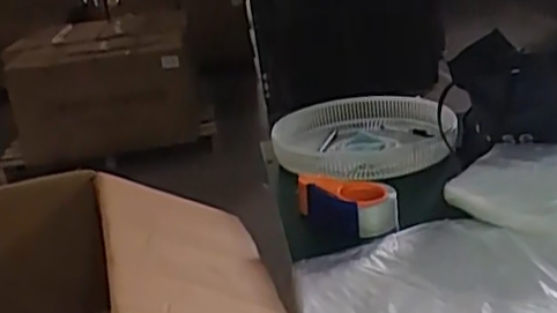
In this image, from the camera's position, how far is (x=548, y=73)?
1.19 m

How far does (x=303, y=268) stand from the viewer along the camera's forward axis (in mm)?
1014

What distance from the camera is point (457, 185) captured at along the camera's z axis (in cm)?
107.6

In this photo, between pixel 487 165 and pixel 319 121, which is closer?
pixel 487 165

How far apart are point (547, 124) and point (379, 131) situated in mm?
384

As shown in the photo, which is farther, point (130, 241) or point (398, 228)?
point (398, 228)

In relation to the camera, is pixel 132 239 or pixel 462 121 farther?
pixel 462 121

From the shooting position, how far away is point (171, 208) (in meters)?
1.13

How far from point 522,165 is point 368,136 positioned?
43.3 centimetres

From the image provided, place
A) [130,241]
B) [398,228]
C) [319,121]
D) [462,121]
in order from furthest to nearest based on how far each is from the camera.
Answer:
1. [319,121]
2. [462,121]
3. [398,228]
4. [130,241]

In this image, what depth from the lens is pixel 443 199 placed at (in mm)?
1095

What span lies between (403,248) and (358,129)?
1.660 feet

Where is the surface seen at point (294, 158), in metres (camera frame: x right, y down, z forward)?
(0.029, 0.004, 1.346)

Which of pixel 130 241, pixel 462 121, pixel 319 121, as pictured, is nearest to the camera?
pixel 130 241

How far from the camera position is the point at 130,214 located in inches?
42.75

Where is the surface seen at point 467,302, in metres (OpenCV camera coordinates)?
(0.224, 0.173, 0.856)

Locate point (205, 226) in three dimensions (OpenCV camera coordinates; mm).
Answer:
(-107, 104, 1106)

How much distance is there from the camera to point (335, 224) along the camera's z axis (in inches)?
44.01

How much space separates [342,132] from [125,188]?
517 mm

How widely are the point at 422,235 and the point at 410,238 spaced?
0.02 metres

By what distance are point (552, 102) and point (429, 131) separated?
29.7 cm

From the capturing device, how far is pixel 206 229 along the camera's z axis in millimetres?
1104

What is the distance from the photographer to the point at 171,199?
3.857ft
